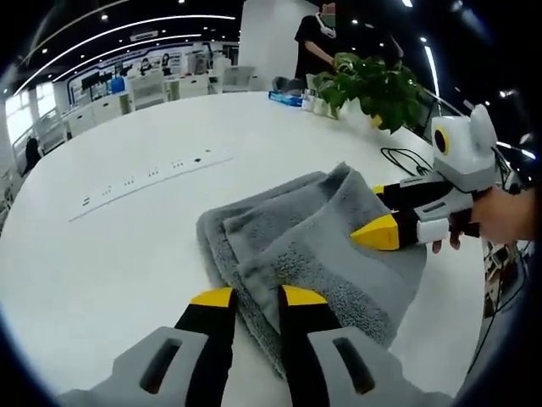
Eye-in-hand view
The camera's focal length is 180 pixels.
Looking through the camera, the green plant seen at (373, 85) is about 350 mm away.
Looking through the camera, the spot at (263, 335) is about 99 mm away.
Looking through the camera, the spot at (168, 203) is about 197 mm away.
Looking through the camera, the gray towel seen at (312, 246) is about 138 mm away.
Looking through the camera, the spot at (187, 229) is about 175 mm away.
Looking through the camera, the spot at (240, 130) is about 380 mm away.
